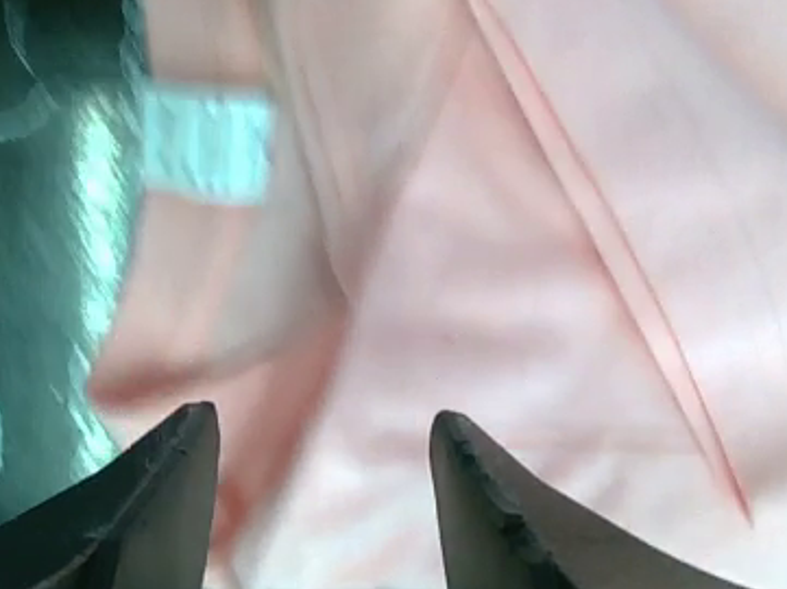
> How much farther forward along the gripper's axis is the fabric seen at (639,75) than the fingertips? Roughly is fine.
~99 mm
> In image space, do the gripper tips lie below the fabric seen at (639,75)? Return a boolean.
True
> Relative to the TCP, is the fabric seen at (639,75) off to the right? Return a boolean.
True
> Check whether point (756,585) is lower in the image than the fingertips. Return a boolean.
True
